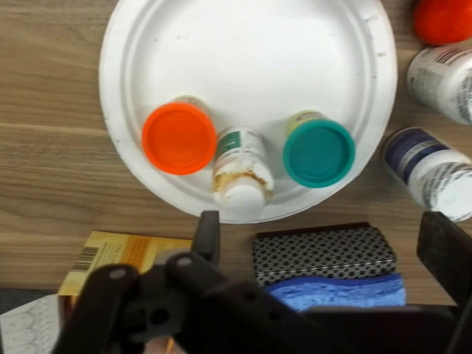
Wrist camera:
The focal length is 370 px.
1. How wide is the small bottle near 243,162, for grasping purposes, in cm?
I'd say 3.9 centimetres.
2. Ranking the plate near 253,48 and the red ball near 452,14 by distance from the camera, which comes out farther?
The plate is further away.
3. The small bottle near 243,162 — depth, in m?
I'd say 0.241 metres.
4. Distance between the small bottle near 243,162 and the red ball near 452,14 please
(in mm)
They're about 165 millimetres apart.
